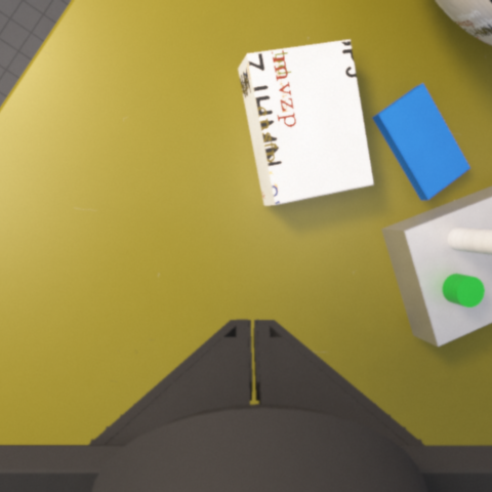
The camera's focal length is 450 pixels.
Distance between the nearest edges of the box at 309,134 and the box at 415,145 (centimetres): 2
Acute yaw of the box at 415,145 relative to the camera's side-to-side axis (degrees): 55
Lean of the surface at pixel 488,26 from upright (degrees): 14
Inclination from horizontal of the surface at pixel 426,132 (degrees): 0
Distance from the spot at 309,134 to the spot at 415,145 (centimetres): 7
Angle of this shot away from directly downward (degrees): 13
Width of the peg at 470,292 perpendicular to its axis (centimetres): 2
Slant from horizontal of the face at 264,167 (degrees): 88
